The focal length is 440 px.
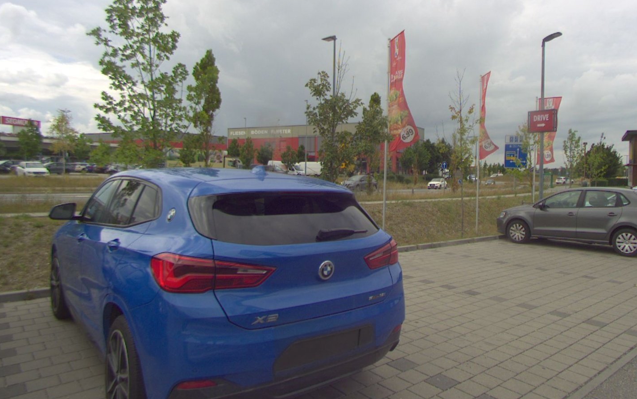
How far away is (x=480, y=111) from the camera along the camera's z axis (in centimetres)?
2113

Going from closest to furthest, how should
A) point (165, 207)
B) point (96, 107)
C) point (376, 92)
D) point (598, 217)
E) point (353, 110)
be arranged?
point (165, 207) < point (598, 217) < point (96, 107) < point (353, 110) < point (376, 92)

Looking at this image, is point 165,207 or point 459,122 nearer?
point 165,207

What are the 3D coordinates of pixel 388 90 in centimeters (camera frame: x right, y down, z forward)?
(258, -386, 1598)

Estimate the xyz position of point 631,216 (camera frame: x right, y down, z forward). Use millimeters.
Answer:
(6727, 355, 9000)

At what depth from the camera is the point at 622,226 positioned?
9254 mm

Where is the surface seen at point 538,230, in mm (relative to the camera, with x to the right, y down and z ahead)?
(5396, 728, 10465)

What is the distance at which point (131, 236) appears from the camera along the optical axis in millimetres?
2838

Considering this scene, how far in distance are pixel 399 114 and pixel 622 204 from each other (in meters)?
7.93

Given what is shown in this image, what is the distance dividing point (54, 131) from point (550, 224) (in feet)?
115

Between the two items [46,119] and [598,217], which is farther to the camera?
[46,119]

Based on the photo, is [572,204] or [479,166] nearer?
[572,204]

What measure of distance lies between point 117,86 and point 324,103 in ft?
18.4

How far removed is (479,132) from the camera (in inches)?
830

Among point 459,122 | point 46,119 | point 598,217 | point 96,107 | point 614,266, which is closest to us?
point 614,266

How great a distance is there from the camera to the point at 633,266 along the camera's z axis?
7648mm

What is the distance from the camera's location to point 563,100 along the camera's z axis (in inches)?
988

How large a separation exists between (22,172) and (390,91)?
3812 cm

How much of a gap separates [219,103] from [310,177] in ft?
58.1

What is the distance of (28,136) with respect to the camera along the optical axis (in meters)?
51.9

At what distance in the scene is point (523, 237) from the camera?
10.8 m

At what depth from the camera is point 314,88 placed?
13.0 m

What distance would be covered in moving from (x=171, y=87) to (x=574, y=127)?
26688mm
